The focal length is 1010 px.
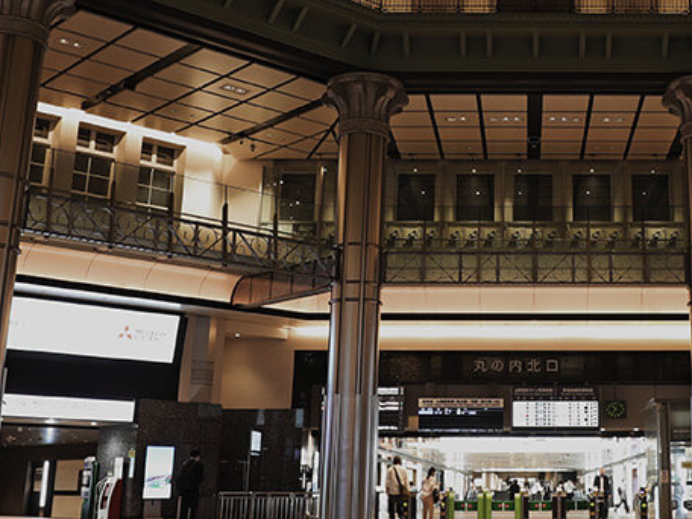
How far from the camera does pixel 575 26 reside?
20.1 meters

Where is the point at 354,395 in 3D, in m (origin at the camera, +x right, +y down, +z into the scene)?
(0.28, 2.63, 19.61)

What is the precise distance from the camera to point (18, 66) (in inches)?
690

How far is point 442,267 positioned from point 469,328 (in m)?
4.05

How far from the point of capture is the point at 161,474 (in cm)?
2470

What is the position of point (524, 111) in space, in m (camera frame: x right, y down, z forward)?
(4.31, -3.49, 23.51)

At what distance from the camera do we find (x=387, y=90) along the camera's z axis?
21143 millimetres

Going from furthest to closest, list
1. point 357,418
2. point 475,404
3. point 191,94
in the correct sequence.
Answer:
point 475,404
point 191,94
point 357,418

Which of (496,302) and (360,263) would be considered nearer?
(360,263)

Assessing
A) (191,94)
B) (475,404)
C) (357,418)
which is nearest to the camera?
(357,418)

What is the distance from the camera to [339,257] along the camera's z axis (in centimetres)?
2055

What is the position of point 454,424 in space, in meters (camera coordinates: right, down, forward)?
(3.19, 4.67, 28.26)

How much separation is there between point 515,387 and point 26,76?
1593 cm

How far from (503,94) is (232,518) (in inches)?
475

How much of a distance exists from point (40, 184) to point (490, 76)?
433 inches

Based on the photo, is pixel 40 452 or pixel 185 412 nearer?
pixel 185 412

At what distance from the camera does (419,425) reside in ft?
93.5

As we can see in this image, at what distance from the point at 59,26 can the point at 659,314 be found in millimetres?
16440

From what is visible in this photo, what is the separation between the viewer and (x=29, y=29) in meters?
17.8

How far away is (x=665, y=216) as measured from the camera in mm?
25938

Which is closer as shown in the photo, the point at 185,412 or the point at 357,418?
the point at 357,418

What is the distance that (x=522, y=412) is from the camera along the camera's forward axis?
28.1 metres

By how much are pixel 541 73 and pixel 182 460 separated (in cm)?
1238
